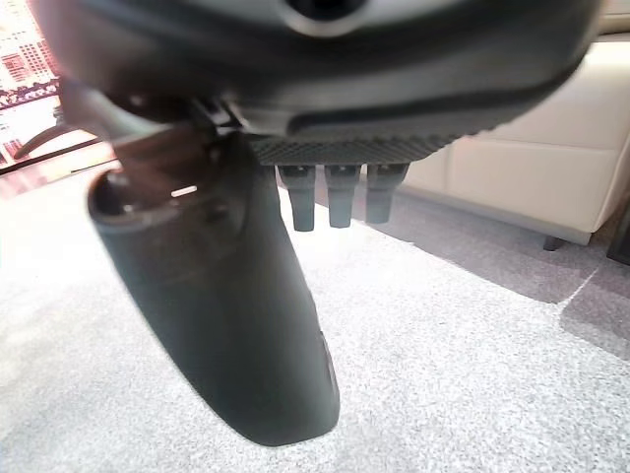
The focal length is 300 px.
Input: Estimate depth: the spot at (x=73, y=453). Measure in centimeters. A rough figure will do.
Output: It's roughly 48cm from the lens.
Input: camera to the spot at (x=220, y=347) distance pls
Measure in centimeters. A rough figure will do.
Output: That's 6cm.
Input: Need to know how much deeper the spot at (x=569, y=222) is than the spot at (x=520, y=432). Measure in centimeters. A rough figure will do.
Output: The spot at (x=569, y=222) sits 16cm further back.
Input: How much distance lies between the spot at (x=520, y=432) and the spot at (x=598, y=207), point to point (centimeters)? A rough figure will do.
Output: Looks like 37cm.
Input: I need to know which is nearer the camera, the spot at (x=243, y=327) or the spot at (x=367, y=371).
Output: The spot at (x=243, y=327) is the nearer one.
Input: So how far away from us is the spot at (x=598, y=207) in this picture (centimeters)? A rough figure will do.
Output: 47cm, roughly.
